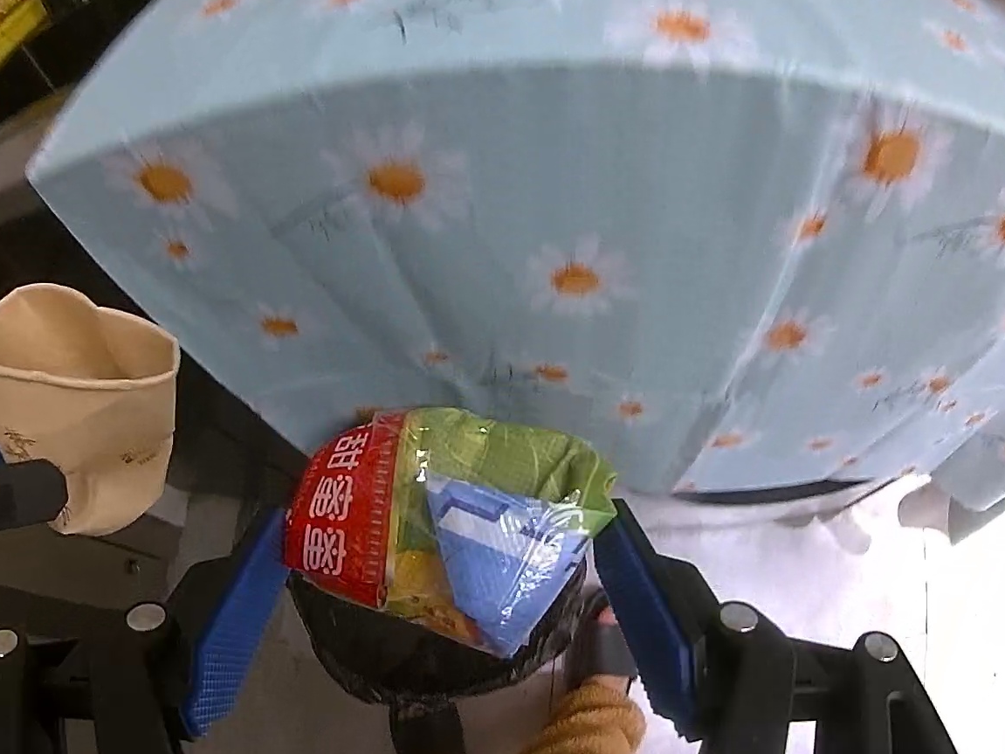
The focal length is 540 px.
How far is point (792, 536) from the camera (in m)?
0.81
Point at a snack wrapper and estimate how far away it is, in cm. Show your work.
Pixel: (456, 522)
Opposite edges: (411, 620), (487, 419)
Size in pixels = sqrt((487 - 411)^2 + (620 - 419)^2) = 215 px
Physical size ≈ 4.4 cm
Distance from the camera = focal length * physical size / size in pixels = 540 * 4.4 / 215 = 11.1 cm
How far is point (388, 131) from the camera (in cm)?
17.8
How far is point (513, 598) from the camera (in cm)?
9.7
